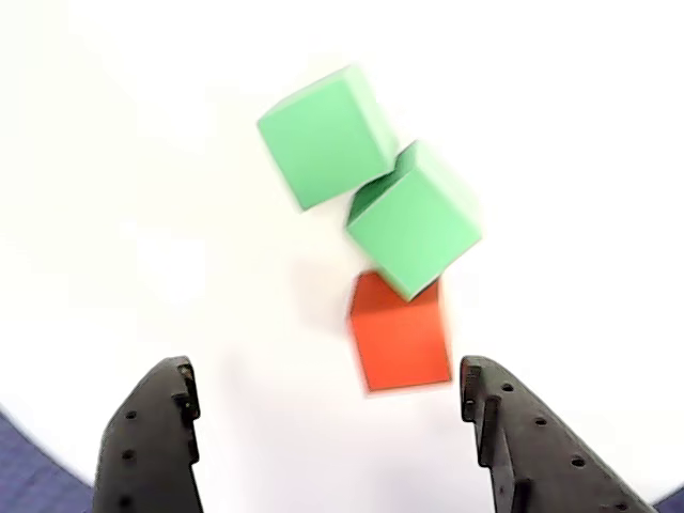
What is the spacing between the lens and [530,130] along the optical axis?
128 millimetres

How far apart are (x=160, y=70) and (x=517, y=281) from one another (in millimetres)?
105

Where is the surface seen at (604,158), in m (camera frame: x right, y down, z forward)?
(0.052, -0.022, 0.129)

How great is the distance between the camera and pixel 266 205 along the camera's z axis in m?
0.14

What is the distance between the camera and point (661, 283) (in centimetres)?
14.1

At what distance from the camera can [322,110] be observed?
0.357ft

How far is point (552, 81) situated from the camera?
0.12 m

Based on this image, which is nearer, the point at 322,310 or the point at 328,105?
the point at 328,105

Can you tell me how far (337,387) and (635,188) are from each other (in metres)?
0.10

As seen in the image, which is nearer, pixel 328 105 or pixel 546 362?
pixel 328 105

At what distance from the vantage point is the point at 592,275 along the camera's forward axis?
143 millimetres

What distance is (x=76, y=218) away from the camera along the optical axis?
15.1cm

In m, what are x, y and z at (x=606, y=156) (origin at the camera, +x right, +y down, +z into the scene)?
(0.053, -0.023, 0.129)

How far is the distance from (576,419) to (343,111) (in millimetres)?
117

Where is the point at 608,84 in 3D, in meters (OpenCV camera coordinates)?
(0.051, -0.039, 0.121)

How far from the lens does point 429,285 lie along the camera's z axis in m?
0.14

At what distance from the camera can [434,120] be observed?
12.9 cm

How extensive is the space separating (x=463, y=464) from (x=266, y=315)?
0.08 meters

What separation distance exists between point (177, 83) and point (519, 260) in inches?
3.76

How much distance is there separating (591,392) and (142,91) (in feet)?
0.49
